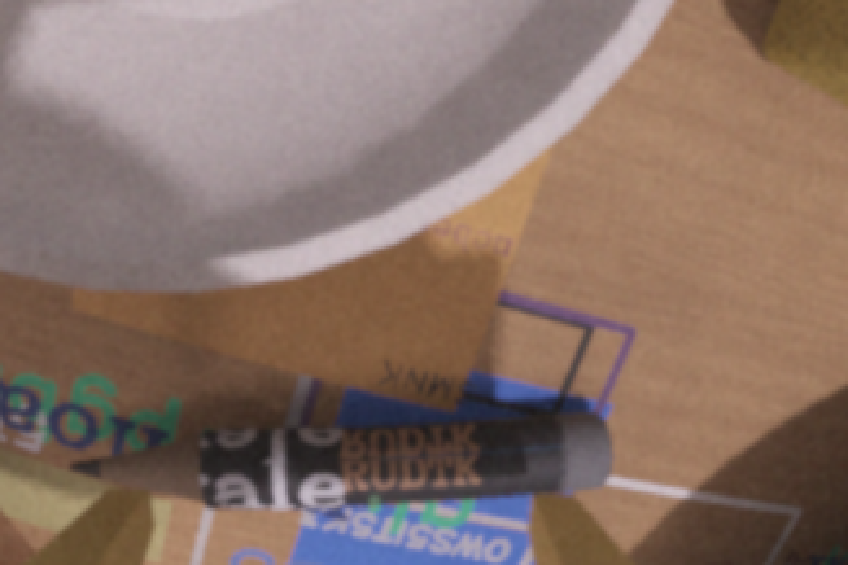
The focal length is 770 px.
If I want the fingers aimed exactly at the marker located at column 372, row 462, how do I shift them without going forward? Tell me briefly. Just 0.2 inches to the right and 0.0 inches up.
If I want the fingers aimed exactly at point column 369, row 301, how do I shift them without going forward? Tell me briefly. Just 0.2 inches to the right and 0.9 inches up.
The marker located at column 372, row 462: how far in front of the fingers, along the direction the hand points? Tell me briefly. About 0.5 inches.
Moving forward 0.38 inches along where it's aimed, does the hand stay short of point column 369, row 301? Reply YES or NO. YES
